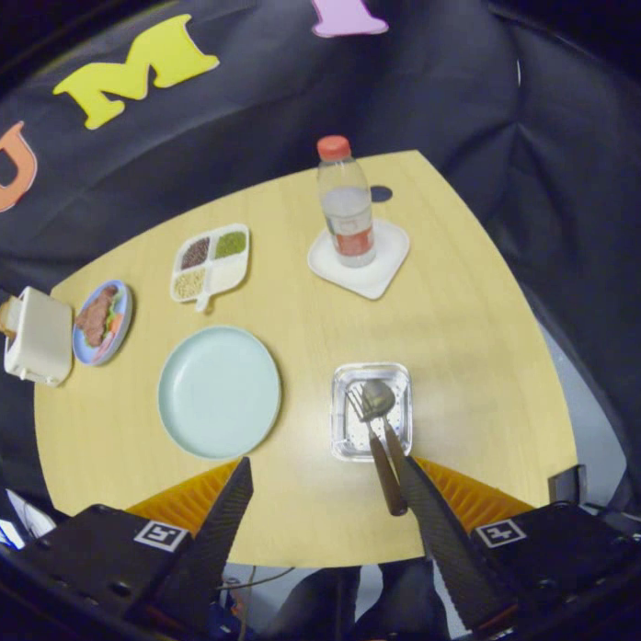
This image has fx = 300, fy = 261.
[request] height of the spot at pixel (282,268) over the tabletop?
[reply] 0 cm.
